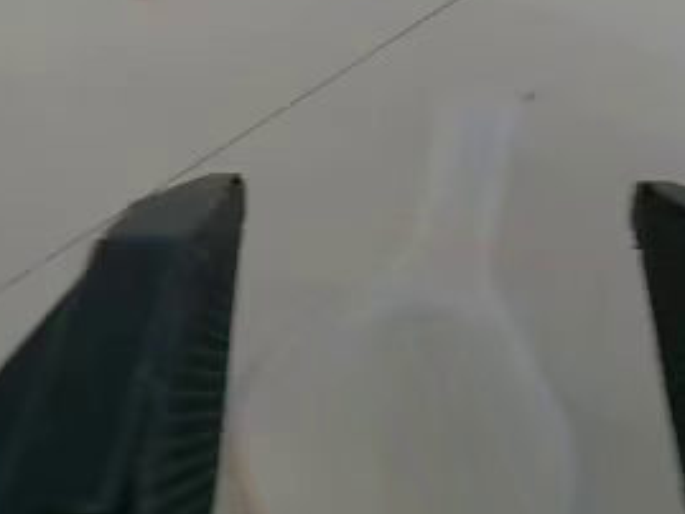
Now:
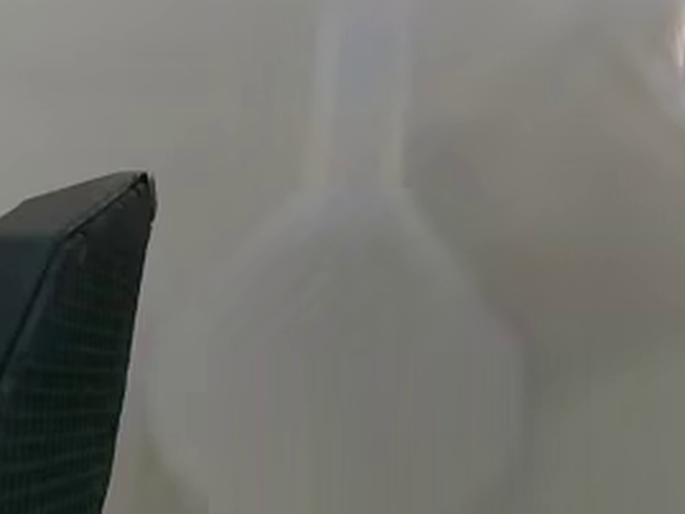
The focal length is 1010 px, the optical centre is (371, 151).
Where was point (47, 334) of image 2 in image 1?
on the gripper
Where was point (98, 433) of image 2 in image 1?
on the gripper
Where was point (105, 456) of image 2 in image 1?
on the gripper
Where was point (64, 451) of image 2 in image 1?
on the gripper
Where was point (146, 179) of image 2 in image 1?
on the gripper
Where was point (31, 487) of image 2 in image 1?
on the gripper
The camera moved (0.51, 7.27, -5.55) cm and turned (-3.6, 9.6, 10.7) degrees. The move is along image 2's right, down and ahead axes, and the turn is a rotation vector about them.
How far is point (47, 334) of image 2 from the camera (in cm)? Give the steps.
In image 1: it moves with the camera, so can't triangulate
Estimated depth ≈ 6.9 cm
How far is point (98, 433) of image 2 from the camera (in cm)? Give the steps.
In image 1: it moves with the camera, so can't triangulate
Estimated depth ≈ 8.0 cm
